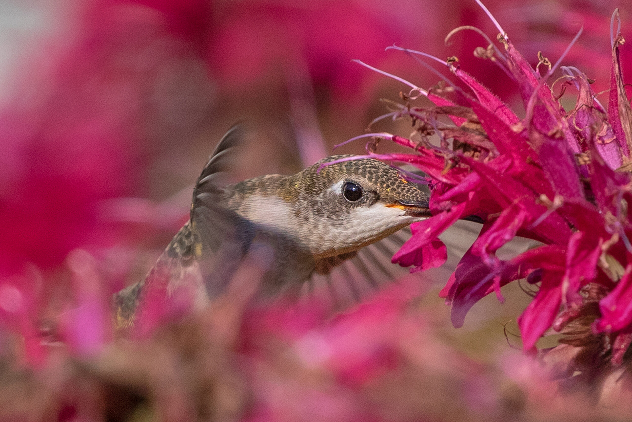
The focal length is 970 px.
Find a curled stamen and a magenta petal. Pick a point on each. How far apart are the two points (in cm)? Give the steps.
Curled stamen: pixel (545, 78), depth ≈ 11.7 cm
Magenta petal: pixel (489, 280), depth ≈ 11.8 cm
Offset in the image plane ≈ 2.5 cm
Depth offset = 11.8 - 11.7 = 0.1 cm
Distance = √(offset in the image plane² + depth offset²) = √(2.5² + 0.1²) = 2.5 cm
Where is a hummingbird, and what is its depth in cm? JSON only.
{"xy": [286, 228], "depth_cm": 15.3}
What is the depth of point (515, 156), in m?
0.112
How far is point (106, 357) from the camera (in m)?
0.133
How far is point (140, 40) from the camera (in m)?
0.210
